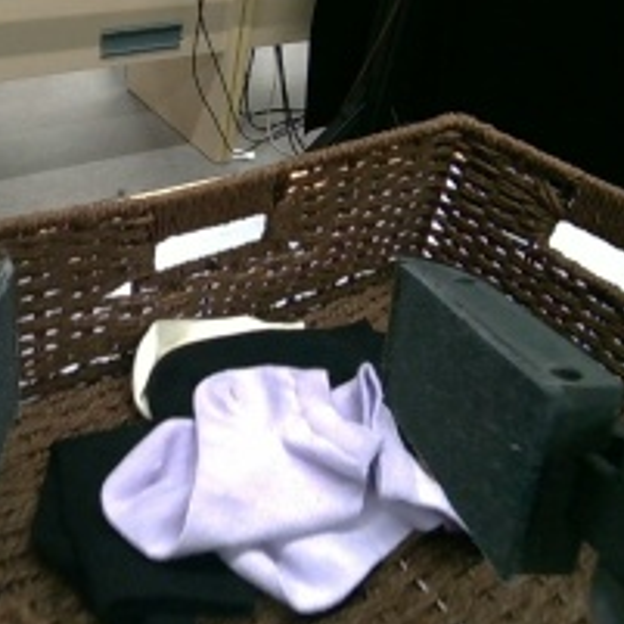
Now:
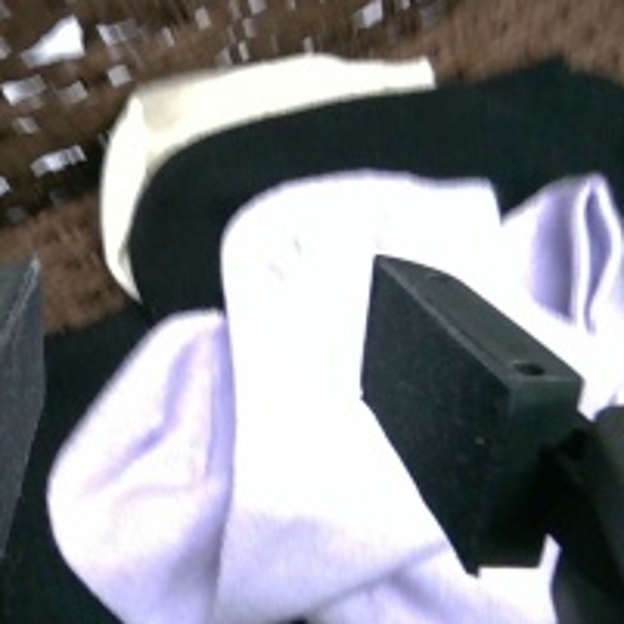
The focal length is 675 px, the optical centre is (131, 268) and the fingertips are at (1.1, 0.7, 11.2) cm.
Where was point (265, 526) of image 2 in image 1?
[208, 497]
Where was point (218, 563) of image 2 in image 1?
[185, 518]
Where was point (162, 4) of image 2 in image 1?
[171, 281]
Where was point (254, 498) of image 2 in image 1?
[204, 485]
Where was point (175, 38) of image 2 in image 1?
[175, 296]
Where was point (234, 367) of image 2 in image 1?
[199, 446]
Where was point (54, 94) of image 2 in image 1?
[115, 313]
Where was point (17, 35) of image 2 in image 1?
[105, 285]
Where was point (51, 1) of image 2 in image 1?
[123, 272]
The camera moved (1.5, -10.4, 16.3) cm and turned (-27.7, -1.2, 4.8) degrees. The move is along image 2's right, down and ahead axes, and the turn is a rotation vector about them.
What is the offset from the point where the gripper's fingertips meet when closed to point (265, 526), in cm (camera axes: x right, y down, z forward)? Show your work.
Match in image 1: (208, 497)
Lens distortion: small
With the camera's turn undone = (208, 497) rotated by (27.7, 1.2, -4.8) degrees = (224, 155)
Shift in y = 155 − 526 = -371 px
Pixels from centre = 155 − 268 = -113 px
Depth = (focal length × move down − pixels from centre × move ahead) ÷ shift = (675 × (-10.4) − (-113) × 16.3) ÷ (-371) = (-7020 − (-1841.9)) ÷ (-371) = -5178.1 ÷ (-371) = 14.0 cm
Right of the camera = (x − centre x) × depth ÷ focal length = (265 − 131) × 14.0 ÷ 675 = 2.8 cm
Down from the camera = (y − centre y) × depth ÷ focal length = (526 − 268) × 14.0 ÷ 675 = 5.4 cm
From the fingertips = (right, down, depth) − fingertips = (2.8, 5.4, 14.0) − (1.1, 0.7, 11.2) = (1.7, 4.7, 2.8) cm
If I closed now, would that point be between the fingertips? no
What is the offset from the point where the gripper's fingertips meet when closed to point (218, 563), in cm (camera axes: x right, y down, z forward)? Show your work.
Match in image 1: (185, 518)
Lens distortion: small
With the camera's turn undone = (185, 518) rotated by (27.7, 1.2, -4.8) degrees = (202, 175)
Shift in y = 175 − 563 = -388 px
Pixels from centre = 175 − 268 = -93 px
Depth = (focal length × move down − pixels from centre × move ahead) ÷ shift = (675 × (-10.4) − (-93) × 16.3) ÷ (-388) = (-7020 − (-1515.9)) ÷ (-388) = -5504.1 ÷ (-388) = 14.2 cm
Right of the camera = (x − centre x) × depth ÷ focal length = (218 − 131) × 14.2 ÷ 675 = 1.8 cm
Down from the camera = (y − centre y) × depth ÷ focal length = (563 − 268) × 14.2 ÷ 675 = 6.2 cm
From the fingertips = (right, down, depth) − fingertips = (1.8, 6.2, 14.2) − (1.1, 0.7, 11.2) = (0.7, 5.5, 3.0) cm
If I closed now, would that point be between the fingertips? no
